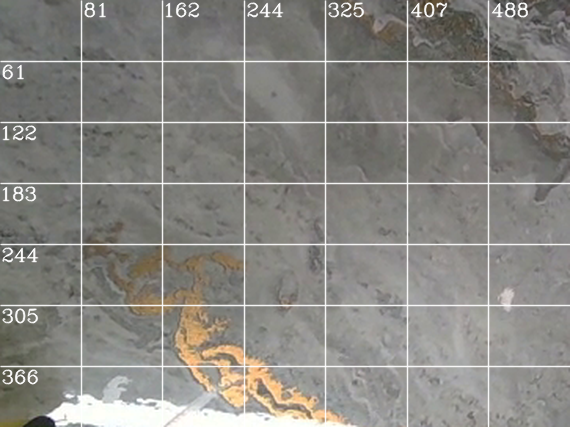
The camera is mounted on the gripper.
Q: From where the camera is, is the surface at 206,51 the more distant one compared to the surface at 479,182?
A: Nope
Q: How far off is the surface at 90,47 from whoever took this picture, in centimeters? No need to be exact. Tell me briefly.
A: 10 cm or so.
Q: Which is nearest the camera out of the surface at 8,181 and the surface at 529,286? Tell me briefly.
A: The surface at 8,181, by the look of it.
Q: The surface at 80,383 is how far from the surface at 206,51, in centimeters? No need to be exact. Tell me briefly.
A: roughly 6 cm
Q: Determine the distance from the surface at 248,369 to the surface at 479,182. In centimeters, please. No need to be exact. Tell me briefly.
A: Best guess: 6 cm.
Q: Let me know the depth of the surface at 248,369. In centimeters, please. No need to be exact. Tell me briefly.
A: Depth: 12 cm.
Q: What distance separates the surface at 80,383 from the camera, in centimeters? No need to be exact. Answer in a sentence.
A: The surface at 80,383 sits about 11 cm away.
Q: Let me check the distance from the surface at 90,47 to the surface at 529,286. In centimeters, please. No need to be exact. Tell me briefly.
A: Roughly 11 cm in a straight line.
